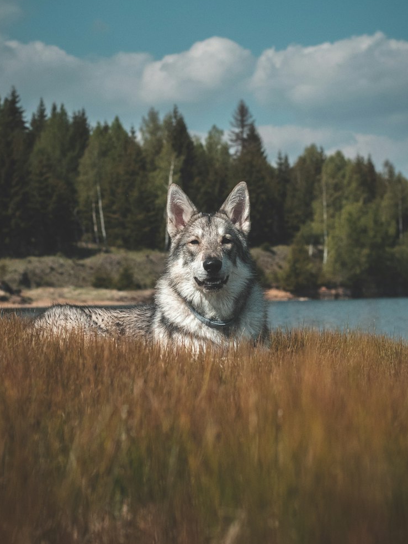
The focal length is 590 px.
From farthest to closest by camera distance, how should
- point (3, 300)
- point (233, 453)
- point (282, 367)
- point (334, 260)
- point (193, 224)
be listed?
point (334, 260)
point (3, 300)
point (193, 224)
point (282, 367)
point (233, 453)

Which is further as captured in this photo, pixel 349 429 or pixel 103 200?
pixel 103 200

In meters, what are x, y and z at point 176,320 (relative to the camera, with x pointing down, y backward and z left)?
(0.57, -6.87, 0.32)

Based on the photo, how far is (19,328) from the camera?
23.9 feet

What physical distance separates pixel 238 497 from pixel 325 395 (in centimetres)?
103

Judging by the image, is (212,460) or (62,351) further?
(62,351)

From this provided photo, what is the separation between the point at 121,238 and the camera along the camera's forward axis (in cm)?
7076

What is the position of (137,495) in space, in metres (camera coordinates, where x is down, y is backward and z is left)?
(1.10, -2.91, 0.33)

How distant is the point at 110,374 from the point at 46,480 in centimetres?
177

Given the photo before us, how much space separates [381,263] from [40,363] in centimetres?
6700

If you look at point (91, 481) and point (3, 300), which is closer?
point (91, 481)

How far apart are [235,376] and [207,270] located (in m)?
1.92

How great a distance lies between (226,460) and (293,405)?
80 centimetres

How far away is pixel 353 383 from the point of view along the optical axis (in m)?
4.29

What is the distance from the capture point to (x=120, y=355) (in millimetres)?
5409

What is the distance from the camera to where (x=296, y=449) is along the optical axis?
288cm

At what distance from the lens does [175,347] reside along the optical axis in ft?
20.6

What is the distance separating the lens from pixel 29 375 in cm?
425

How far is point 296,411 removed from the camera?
3.35 m

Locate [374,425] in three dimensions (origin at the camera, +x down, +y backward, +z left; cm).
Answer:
(81, -314, -90)

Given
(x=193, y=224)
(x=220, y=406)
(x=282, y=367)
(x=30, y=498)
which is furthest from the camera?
(x=193, y=224)

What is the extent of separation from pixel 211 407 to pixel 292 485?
1.10m

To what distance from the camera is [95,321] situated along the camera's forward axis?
840 centimetres
